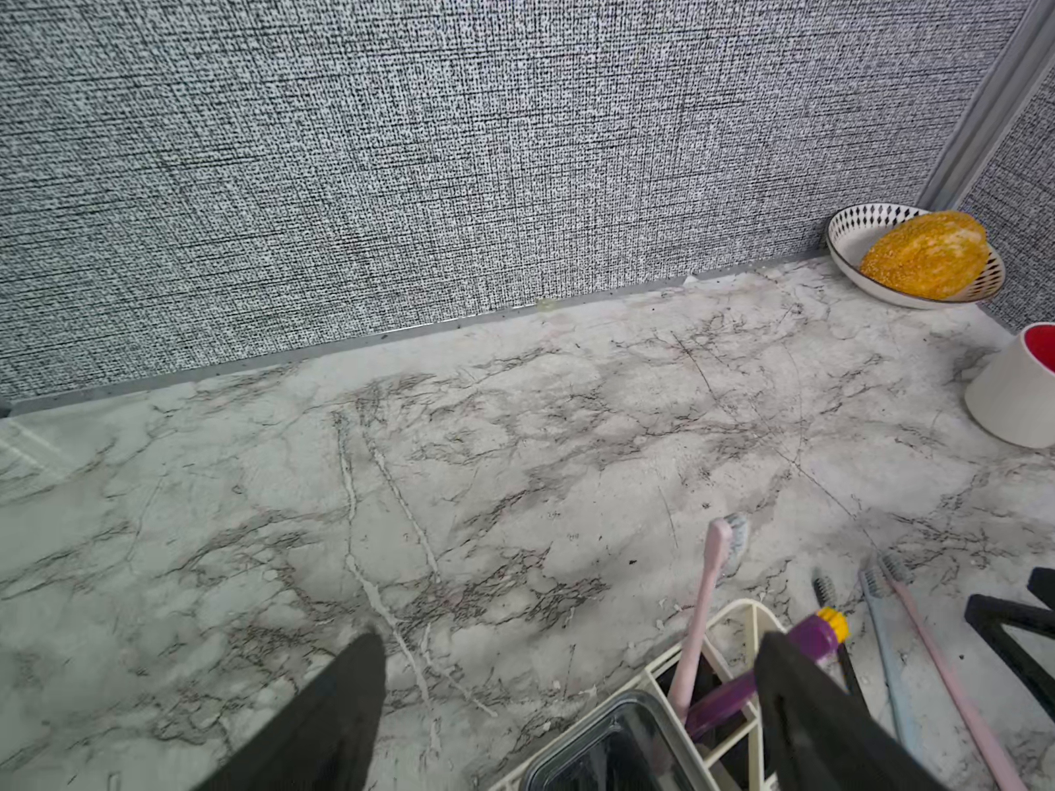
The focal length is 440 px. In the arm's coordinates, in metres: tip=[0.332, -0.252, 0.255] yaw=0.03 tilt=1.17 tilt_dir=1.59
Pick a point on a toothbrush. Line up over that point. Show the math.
Toothbrush: pixel (993, 753)
Going straight down, the gripper lands at: (550, 751)
Offset right in the picture ≈ 0.285 m
Offset up in the picture ≈ -0.004 m
Picture right, in the arm's axes = (cos(yaw), sin(yaw)) = (cos(0.03), sin(0.03)) = (1.000, 0.030)
Picture up, in the arm's axes = (-sin(yaw), cos(yaw)) = (-0.030, 1.000)
Move = offset right · picture right + offset up · picture up = 0.285 · (1.000, 0.030) + (-0.004) · (-0.030, 1.000) = (0.285, 0.005) m
Target = tip + move = (0.332, -0.252) + (0.285, 0.005) = (0.617, -0.247) m
Length of the move = √(0.285² + 0.005²) = 0.285 m
Lined up to begin with (within 0.02 m)? 0.285 ≥ 0.02, so no
